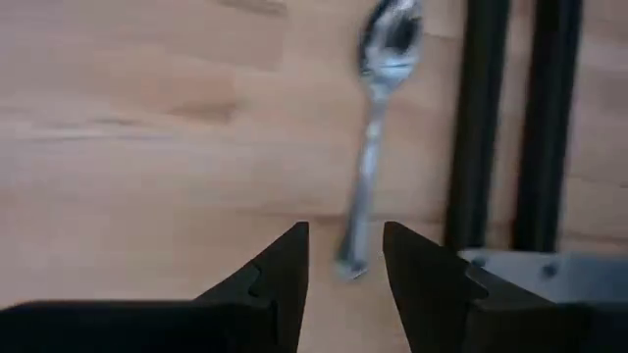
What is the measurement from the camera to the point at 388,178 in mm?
214

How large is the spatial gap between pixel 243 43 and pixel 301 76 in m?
0.04

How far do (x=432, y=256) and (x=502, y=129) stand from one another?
188mm

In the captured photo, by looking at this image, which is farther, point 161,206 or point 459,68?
point 459,68

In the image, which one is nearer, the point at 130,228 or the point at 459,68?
the point at 130,228

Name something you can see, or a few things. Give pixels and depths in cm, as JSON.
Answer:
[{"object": "spoon", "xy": [390, 61], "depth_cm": 19.7}]

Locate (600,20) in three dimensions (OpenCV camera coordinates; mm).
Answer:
(205, -115, 228)

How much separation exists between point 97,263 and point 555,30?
1.081 feet

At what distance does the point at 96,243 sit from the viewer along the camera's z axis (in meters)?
0.18

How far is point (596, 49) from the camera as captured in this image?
0.750 feet

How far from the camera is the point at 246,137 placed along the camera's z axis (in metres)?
0.20

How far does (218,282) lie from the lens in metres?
0.20

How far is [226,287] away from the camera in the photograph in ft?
0.20

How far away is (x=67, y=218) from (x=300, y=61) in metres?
0.17

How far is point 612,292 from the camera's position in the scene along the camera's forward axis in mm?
218

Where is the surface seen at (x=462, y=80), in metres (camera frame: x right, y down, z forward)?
(0.102, -0.068, 0.219)

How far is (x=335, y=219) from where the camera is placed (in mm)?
208
